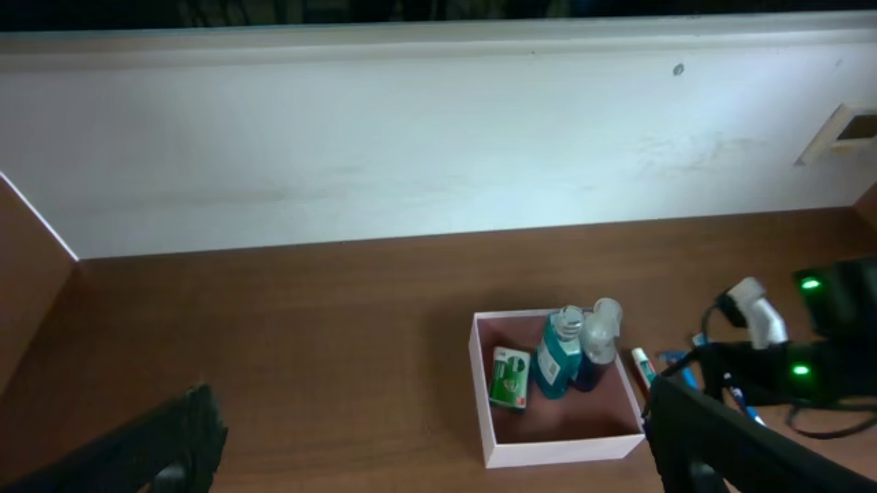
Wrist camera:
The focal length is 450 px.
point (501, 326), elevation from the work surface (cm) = 6.3
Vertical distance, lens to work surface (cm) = 63.9
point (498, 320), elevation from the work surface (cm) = 7.9
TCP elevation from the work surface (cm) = 54.6
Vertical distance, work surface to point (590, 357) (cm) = 9.9
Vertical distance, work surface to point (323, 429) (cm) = 0.0
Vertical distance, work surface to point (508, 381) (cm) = 3.1
